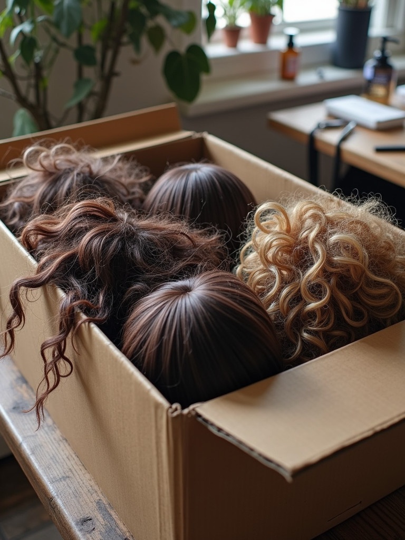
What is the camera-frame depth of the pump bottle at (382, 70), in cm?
148.7
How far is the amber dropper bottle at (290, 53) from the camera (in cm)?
173.9
